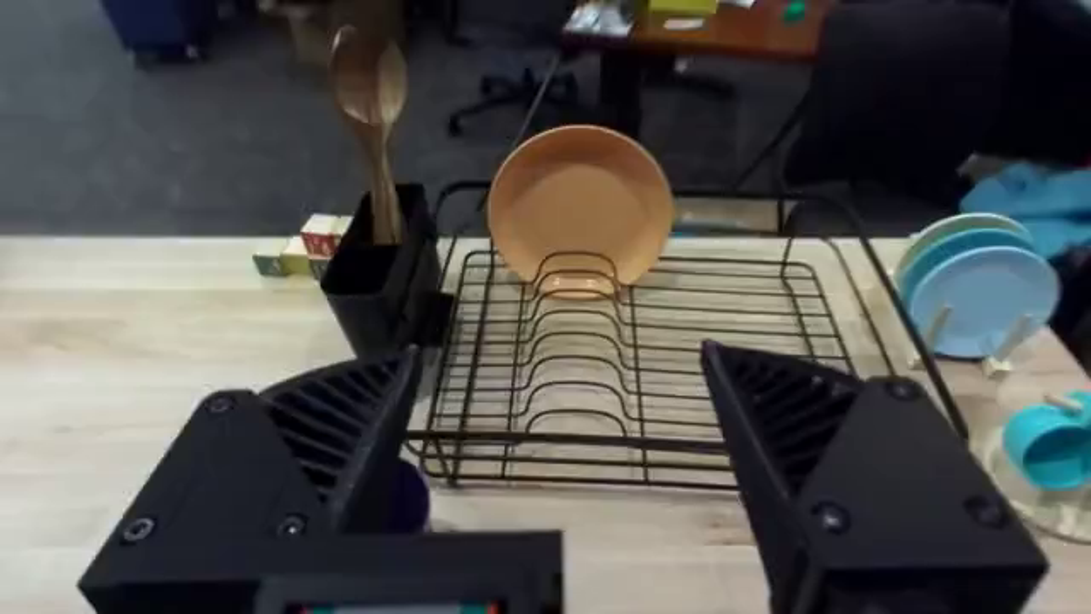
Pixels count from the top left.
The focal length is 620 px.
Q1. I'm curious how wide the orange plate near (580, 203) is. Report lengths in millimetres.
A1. Measured across, the orange plate near (580, 203) comes to 171 millimetres.

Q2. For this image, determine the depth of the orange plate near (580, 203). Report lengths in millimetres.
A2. The orange plate near (580, 203) appears at a camera distance of 603 millimetres.

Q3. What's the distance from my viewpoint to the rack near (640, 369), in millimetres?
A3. Relative to the camera, the rack near (640, 369) sits at a depth of 572 millimetres.

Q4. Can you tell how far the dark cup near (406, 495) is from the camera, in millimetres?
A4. The dark cup near (406, 495) is at a depth of 387 millimetres.

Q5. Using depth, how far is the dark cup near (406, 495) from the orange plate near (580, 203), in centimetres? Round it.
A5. The direct distance between the dark cup near (406, 495) and the orange plate near (580, 203) works out to 33 centimetres.

